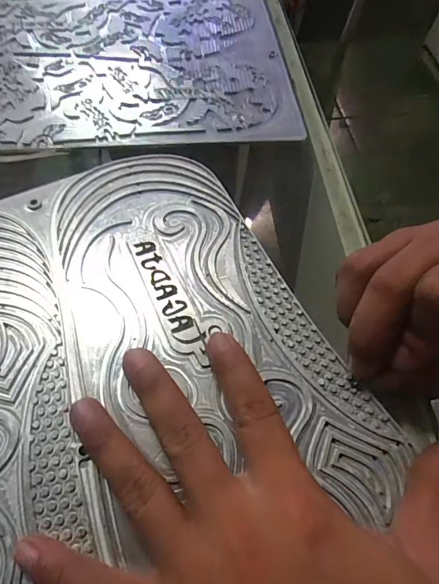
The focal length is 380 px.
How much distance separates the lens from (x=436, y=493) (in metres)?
0.14

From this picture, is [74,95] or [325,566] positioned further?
[74,95]

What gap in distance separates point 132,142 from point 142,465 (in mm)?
205

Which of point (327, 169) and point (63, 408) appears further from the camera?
point (327, 169)

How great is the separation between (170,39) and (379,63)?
1.90 m

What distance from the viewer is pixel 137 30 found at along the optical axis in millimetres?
320

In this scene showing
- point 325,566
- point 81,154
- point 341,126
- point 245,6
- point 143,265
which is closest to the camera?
point 325,566

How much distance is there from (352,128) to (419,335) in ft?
5.07

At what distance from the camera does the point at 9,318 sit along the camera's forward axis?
0.589ft

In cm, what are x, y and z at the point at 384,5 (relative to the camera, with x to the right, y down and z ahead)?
(77.8, -137.6, 192.4)

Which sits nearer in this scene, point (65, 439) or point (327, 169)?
point (65, 439)

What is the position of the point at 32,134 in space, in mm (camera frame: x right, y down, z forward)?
(-130, -109, 250)

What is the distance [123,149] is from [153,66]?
0.10m

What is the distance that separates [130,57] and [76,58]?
0.140 feet

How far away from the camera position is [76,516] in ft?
0.47

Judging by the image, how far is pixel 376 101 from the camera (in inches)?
62.87

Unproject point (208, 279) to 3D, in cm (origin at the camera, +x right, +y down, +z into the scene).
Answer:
(-0.7, -0.7, 20.4)

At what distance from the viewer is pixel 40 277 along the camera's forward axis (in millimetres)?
194

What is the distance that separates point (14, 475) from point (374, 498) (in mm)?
146

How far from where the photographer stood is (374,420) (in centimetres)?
17.4

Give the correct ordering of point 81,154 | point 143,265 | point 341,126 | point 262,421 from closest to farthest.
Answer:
point 262,421, point 143,265, point 81,154, point 341,126

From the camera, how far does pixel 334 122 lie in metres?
1.48

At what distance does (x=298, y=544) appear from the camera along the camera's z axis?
0.380ft
